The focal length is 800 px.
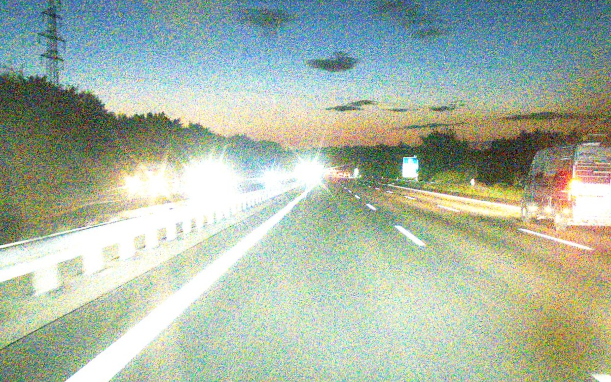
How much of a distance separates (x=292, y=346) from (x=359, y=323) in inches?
50.6

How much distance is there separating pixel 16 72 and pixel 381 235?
6163 cm

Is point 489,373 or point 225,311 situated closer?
point 489,373

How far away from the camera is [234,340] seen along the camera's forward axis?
7.40 metres

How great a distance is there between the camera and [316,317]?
8.57 m

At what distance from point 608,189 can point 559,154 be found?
10.1 feet

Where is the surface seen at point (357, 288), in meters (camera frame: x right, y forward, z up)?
(0.70, 10.82, -1.26)

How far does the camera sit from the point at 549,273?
1264cm

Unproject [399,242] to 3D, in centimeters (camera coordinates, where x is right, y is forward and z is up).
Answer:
(217, 1833, -113)

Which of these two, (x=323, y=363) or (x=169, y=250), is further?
(x=169, y=250)

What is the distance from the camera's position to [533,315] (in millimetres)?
8871

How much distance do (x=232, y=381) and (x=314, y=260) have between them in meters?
8.20

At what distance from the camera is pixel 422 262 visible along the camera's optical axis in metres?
14.0

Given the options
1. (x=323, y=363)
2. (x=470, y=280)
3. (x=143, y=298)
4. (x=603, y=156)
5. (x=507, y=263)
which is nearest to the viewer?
(x=323, y=363)

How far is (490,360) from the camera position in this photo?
6653mm

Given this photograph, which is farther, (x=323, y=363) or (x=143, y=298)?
(x=143, y=298)

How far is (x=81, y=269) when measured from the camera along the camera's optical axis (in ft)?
42.8

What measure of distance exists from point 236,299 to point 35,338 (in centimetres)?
294

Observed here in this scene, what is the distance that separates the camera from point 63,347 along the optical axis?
7172 millimetres

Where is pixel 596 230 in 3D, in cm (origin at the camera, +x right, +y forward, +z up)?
(869, 2336, -113)

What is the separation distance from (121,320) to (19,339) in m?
1.17

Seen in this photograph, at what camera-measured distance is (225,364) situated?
21.3 ft

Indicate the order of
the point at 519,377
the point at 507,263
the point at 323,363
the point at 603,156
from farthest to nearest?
the point at 603,156 → the point at 507,263 → the point at 323,363 → the point at 519,377
